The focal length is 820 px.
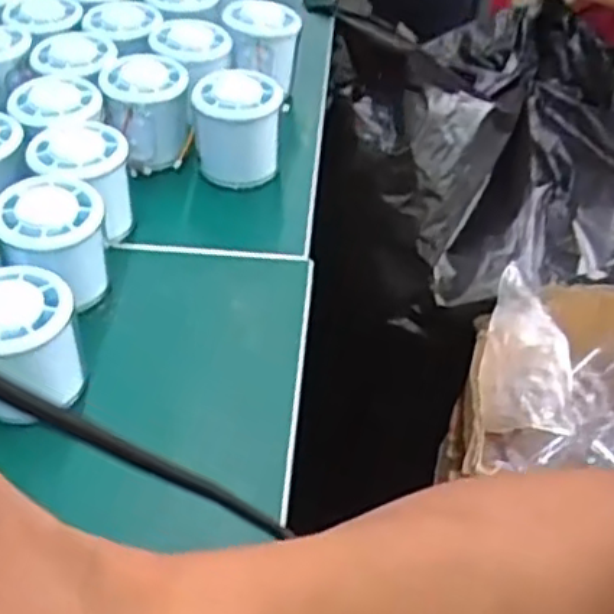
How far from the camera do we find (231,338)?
468 millimetres

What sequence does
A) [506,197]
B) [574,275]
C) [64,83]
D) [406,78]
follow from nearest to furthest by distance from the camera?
[64,83]
[406,78]
[574,275]
[506,197]

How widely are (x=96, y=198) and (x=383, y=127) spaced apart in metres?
0.36

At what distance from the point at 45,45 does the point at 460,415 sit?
1.539 ft

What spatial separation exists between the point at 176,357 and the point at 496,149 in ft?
1.63

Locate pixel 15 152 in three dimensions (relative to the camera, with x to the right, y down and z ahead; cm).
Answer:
(-16.9, -9.0, 48.1)

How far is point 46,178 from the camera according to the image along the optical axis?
1.490 ft

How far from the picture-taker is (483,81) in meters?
0.99

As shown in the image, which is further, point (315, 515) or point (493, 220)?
point (493, 220)

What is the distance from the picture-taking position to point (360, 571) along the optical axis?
0.599ft

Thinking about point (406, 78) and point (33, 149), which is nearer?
point (33, 149)

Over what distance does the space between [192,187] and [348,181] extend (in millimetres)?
218

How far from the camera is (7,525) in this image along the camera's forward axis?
11.6 centimetres

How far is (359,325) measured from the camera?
0.82 metres

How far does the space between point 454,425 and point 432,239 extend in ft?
0.59

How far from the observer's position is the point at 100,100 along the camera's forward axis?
20.67 inches

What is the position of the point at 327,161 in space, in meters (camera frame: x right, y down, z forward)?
(0.018, -0.129, 0.737)

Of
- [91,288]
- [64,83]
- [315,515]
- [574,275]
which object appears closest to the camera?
[91,288]

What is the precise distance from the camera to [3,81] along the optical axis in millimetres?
556

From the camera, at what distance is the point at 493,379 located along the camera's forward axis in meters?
0.76

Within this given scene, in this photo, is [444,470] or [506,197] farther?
[506,197]

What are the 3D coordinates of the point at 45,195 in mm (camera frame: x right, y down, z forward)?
(-139, -59, 440)

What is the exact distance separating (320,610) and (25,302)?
0.27 m
